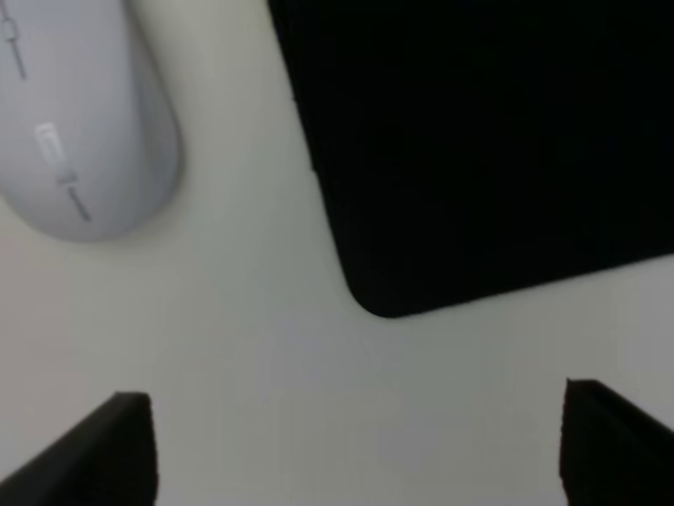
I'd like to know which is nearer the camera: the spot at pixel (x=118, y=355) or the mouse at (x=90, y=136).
the mouse at (x=90, y=136)
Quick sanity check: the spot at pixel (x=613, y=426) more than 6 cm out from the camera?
yes
